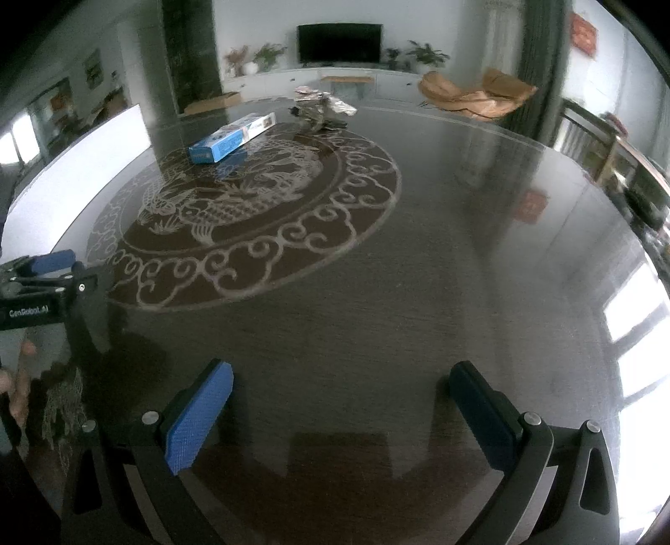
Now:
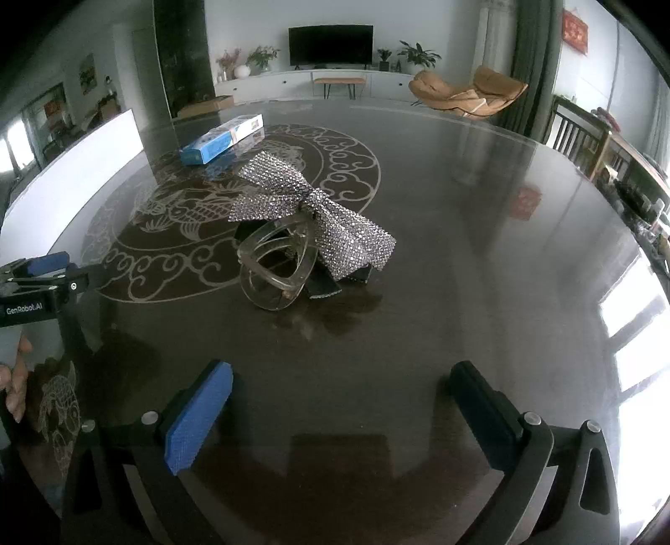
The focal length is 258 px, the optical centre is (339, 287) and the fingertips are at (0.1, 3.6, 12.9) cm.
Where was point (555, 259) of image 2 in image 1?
[559, 263]
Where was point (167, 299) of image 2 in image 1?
[179, 306]
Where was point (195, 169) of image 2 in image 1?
[205, 168]
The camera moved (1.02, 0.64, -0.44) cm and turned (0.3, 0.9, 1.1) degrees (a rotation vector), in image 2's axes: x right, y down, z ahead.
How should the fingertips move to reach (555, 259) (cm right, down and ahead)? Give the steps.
In image 1: (559, 263)
Lens distortion: too large to triangulate
Depth ≈ 15.2 cm
Right of the camera ≈ 17.4 cm
Down from the camera ≈ -2.3 cm
From the fingertips = (right, down, depth) - fingertips = (17.4, -2.3, 15.2) - (0.1, 3.6, 12.9) = (17.3, -5.9, 2.3) cm
Between the fingers? no
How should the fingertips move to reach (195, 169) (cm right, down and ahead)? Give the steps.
In image 1: (205, 168)
Lens distortion: too large to triangulate
Depth ≈ 23.4 cm
Right of the camera ≈ -16.1 cm
Down from the camera ≈ -13.2 cm
From the fingertips = (right, down, depth) - fingertips = (-16.1, -13.2, 23.4) - (0.1, 3.6, 12.9) = (-16.2, -16.8, 10.5) cm
Between the fingers? no
